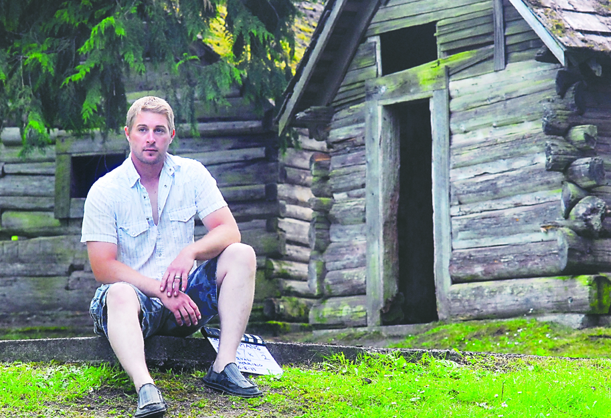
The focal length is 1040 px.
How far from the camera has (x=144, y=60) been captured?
45.0 ft

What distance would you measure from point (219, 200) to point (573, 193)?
5208 millimetres

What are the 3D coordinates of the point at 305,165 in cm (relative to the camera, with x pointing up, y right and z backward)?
(66, 0, -1558)

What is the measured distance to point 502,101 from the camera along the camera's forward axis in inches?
436

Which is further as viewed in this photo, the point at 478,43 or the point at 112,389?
the point at 478,43

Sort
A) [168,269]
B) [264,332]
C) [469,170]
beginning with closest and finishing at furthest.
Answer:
[168,269] → [469,170] → [264,332]

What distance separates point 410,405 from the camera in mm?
5659

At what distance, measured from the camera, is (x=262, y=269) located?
14.7 m

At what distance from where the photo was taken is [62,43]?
13128 mm

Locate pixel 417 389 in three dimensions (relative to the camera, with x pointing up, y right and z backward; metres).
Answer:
(-1.04, 0.64, -5.95)

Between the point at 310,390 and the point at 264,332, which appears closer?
the point at 310,390

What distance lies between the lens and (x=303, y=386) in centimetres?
593

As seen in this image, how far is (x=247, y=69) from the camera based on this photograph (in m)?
13.9

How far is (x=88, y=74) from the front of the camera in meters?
12.8

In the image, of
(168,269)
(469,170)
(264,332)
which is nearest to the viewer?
(168,269)

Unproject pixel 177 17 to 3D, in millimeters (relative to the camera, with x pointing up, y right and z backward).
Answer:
(2527, -1687, -13664)

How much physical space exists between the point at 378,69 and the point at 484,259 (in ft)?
9.77

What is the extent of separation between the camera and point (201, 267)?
5806 mm

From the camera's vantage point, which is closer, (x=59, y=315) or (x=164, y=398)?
(x=164, y=398)

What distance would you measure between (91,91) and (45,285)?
4.16 m

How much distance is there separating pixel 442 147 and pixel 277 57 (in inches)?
143

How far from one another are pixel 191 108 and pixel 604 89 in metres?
5.42

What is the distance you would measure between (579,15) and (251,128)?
5.88 metres
